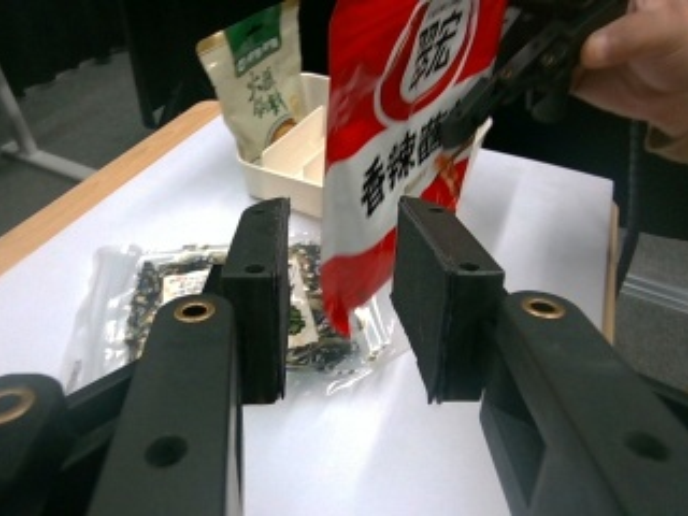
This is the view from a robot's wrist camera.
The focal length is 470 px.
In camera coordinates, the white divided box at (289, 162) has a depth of 511 mm.
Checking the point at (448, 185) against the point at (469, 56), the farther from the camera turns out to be the point at (448, 185).
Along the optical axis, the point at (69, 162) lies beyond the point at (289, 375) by 1329 mm.
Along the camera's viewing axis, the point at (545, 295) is 81 mm out.
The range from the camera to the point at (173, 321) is 72 mm.
